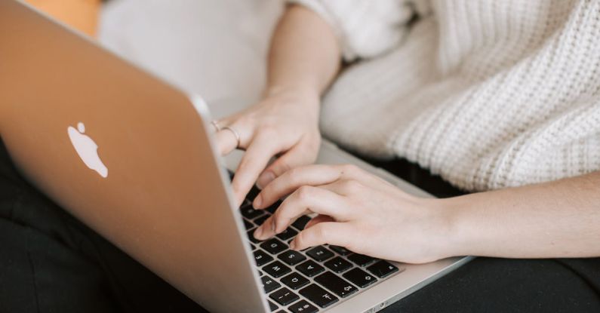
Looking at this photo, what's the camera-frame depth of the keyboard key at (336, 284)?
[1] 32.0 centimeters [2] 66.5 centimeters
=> 2
